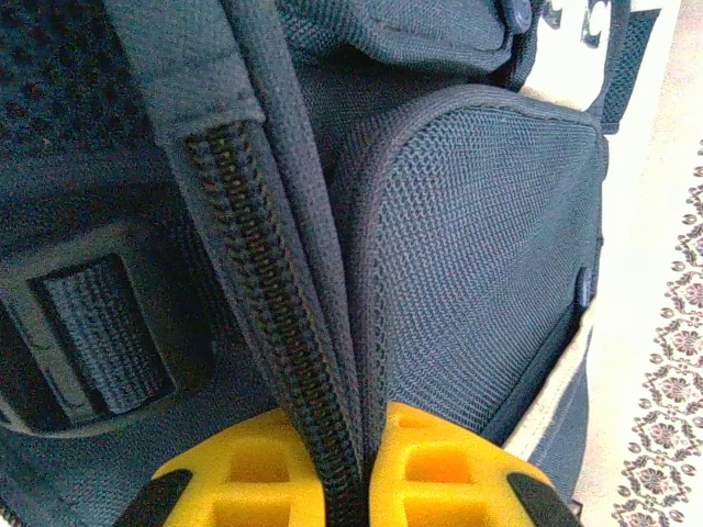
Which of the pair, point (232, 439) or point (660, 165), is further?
point (660, 165)

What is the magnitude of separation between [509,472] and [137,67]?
0.245 feet

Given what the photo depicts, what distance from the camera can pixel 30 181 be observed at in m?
0.071

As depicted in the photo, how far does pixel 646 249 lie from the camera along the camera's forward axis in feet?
1.837

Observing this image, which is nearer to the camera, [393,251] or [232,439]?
[232,439]

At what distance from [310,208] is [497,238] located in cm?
9.5

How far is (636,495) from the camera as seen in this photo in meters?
0.547

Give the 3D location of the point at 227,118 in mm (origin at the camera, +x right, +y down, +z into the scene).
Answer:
(-15, -19, 55)

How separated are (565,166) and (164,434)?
186mm

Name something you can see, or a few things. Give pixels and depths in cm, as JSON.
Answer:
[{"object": "webbing buckle", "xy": [99, 329], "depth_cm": 7.5}, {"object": "bag", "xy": [483, 253], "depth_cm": 13.6}]

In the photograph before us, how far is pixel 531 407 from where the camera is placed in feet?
0.653

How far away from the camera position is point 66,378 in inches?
2.93

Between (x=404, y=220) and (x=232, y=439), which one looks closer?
(x=232, y=439)

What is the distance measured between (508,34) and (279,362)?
0.132 meters

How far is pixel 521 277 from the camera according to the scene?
168mm

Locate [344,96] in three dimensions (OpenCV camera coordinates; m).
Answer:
(0.000, -0.040, 0.100)

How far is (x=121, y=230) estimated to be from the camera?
0.073 metres

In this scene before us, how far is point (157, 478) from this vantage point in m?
0.062
